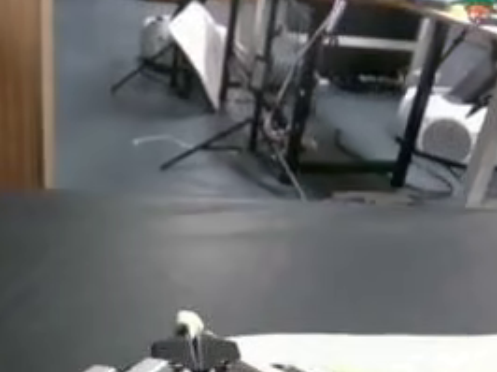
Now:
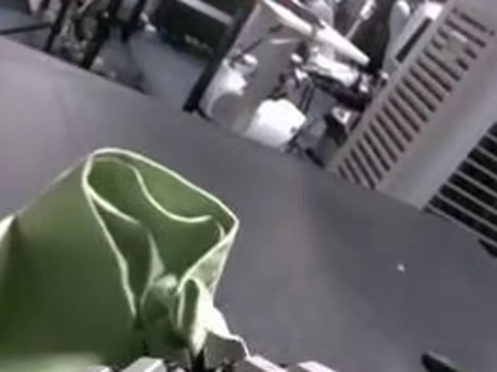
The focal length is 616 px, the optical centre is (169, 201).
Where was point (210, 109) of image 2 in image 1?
[421, 141]
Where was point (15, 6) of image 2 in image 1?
[200, 111]
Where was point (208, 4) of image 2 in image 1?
[381, 39]
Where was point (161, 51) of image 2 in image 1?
[343, 100]
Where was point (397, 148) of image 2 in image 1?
out of view
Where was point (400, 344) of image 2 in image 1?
out of view
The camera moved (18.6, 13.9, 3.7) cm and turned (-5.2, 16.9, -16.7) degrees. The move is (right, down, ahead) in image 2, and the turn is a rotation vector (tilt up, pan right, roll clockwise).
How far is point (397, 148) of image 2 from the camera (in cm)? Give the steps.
Match in image 1: out of view, so can't triangulate
Depth ≈ 143.5 cm
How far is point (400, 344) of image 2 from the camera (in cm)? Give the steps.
Match in image 1: out of view, so can't triangulate
Depth ≈ 50.6 cm
